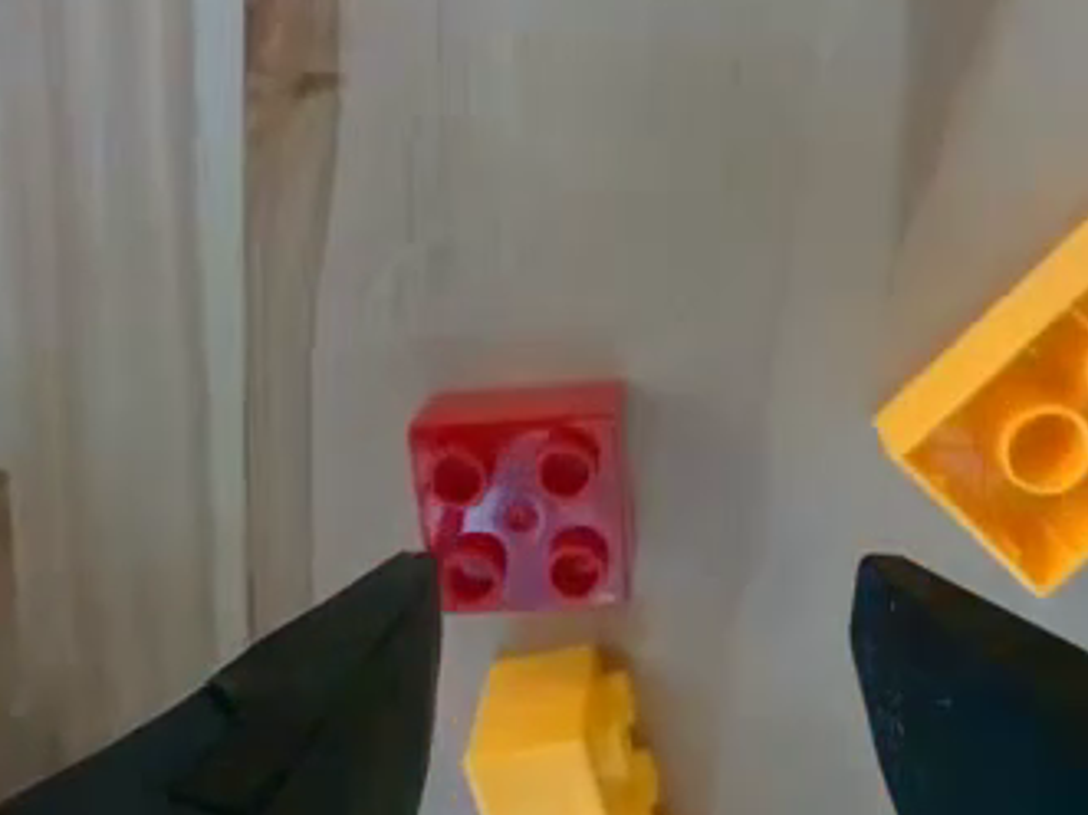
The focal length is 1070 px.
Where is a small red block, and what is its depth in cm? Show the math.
Pixel: (520, 494)
Edge pixels: (420, 507), (629, 491)
Span in the image = sqrt((629 - 420)**2 + (507 - 491)**2) = 210 px
Actual span ~ 3.3 cm
Depth = focal length * actual span / span in the image = 1070 * 3.3 / 210 = 16.8 cm
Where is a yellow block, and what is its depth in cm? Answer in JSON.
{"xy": [580, 806], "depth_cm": 16.5}
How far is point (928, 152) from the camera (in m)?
0.163
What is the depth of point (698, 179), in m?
0.167
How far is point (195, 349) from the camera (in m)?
0.181
